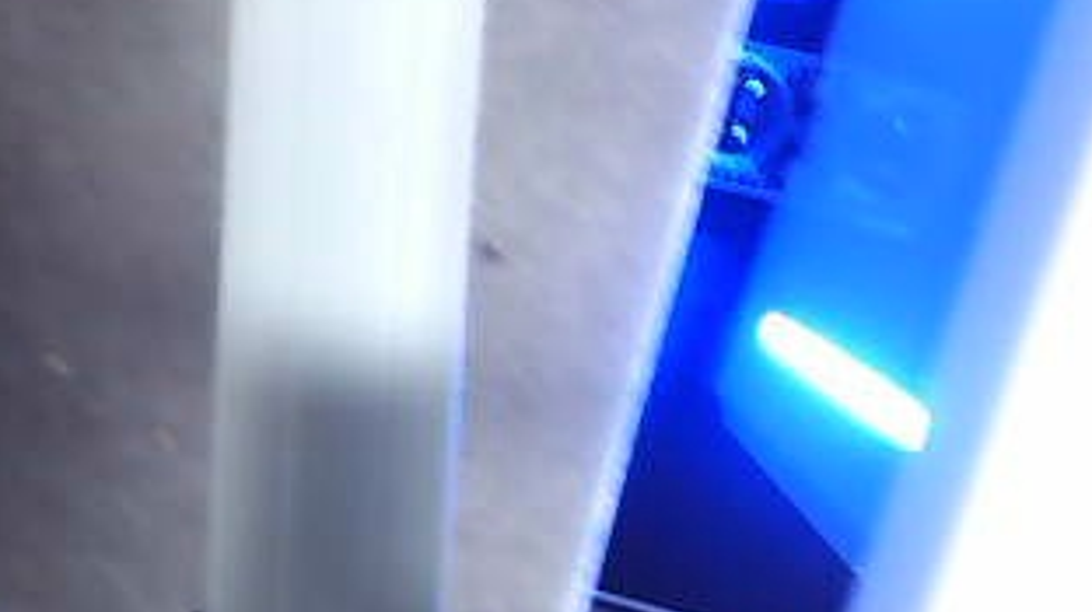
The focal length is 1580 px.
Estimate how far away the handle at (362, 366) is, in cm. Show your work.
True size ≈ 1.7 cm
Endpoints: (219, 360), (460, 371)
Apparent size = sqrt((460 - 219)^2 + (371 - 360)^2) = 241 px
Distance = focal length * true size / apparent size = 1580 * 1.7 / 241 = 11.1 cm
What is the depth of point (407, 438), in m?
0.11
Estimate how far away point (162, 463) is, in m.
0.19
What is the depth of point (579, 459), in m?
0.20
